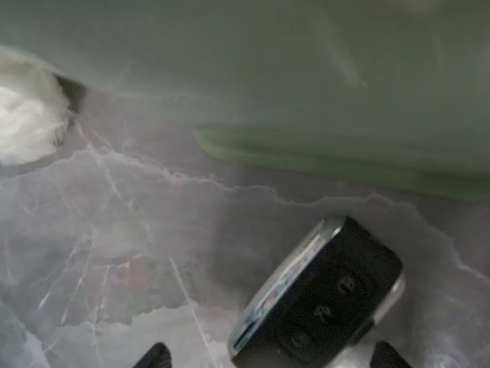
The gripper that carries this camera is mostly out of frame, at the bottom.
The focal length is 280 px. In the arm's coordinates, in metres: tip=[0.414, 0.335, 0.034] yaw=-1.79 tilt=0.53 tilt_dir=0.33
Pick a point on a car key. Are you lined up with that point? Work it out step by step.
Car key: at (317, 309)
Spot straight below the gripper: (262, 358)
Gap right in the picture ≈ 0.018 m
Gap up in the picture ≈ 0.018 m
Picture right, in the arm's axes = (cos(yaw), sin(yaw)) = (cos(-1.79), sin(-1.79)) = (-0.217, -0.976)
Picture up, in the arm's axes = (-sin(yaw), cos(yaw)) = (0.976, -0.217)
Move = gap right × picture right + gap up × picture up = 0.018 × (-0.217, -0.976) + 0.018 × (0.976, -0.217) = (0.014, -0.021) m
Target = tip + move = (0.414, 0.335) + (0.014, -0.021) = (0.428, 0.314) m
Distance to move = √(0.014² + (-0.021)²) = 0.025 m
Lined up (within 0.02 m)? 0.025 ≥ 0.02, so no
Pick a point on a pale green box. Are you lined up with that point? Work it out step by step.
Pale green box: at (347, 163)
Spot straight below the gripper: (262, 358)
Gap right in the picture ≈ 0.027 m
Gap up in the picture ≈ 0.062 m
Picture right, in the arm's axes = (cos(yaw), sin(yaw)) = (cos(-1.79), sin(-1.79)) = (-0.217, -0.976)
Picture up, in the arm's axes = (-sin(yaw), cos(yaw)) = (0.976, -0.217)
Move = gap right × picture right + gap up × picture up = 0.027 × (-0.217, -0.976) + 0.062 × (0.976, -0.217) = (0.055, -0.040) m
Target = tip + move = (0.414, 0.335) + (0.055, -0.040) = (0.469, 0.295) m
Distance to move = √(0.055² + (-0.040)²) = 0.068 m
Lined up (within 0.02 m)? 0.068 ≥ 0.02, so no
